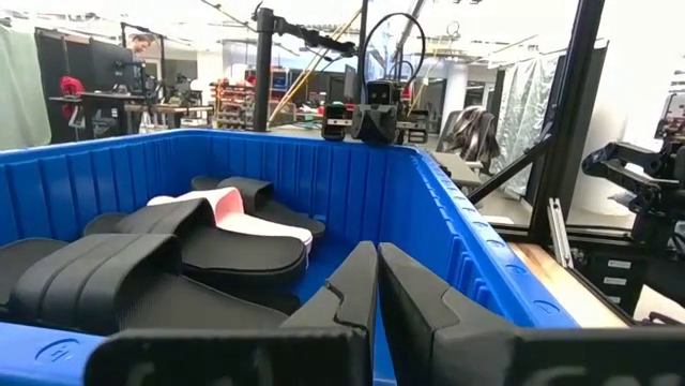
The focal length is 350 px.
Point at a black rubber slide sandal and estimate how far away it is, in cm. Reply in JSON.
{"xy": [231, 258], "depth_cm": 36.6}
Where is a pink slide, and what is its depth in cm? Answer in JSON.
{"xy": [225, 198], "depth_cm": 50.8}
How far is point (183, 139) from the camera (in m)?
0.596
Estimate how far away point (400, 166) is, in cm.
56.3
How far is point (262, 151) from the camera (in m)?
0.621
